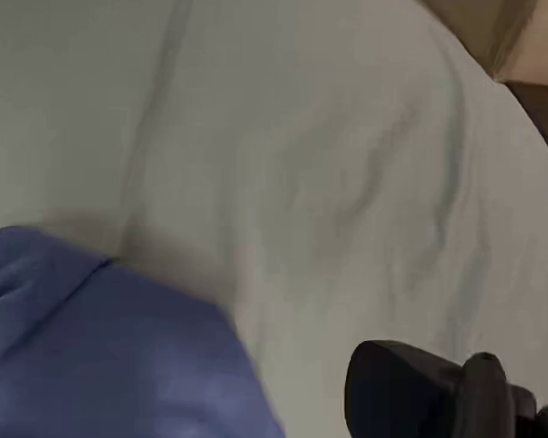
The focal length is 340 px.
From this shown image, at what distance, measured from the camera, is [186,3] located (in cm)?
29.7

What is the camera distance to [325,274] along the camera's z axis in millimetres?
198

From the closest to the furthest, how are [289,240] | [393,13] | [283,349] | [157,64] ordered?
[283,349] < [289,240] < [157,64] < [393,13]

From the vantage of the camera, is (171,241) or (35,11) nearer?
(171,241)

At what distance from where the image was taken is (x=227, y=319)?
0.571 feet

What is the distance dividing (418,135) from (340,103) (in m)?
0.071

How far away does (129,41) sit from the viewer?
10.14 inches

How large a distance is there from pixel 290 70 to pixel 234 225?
15.0 cm

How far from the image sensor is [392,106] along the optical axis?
0.901 feet

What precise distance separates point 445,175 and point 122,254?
9.41 inches

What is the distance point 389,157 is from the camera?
0.248 meters

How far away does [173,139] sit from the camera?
0.715 ft

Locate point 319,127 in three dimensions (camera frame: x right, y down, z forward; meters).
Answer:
(0.035, -0.065, 0.246)

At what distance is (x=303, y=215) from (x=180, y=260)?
79 mm

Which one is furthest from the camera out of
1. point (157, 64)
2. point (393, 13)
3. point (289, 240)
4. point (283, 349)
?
point (393, 13)

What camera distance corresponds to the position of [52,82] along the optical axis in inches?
8.76

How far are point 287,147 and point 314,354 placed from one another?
13.2 cm

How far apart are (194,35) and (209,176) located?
0.154 m

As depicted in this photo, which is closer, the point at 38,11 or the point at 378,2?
the point at 38,11

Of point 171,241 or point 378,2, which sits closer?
point 171,241

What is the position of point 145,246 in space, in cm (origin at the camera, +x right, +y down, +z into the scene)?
(-7.2, 1.7, 18.2)

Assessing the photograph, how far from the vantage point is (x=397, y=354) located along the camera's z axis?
8.8 centimetres

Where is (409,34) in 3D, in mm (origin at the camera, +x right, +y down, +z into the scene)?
(169, -196, 341)
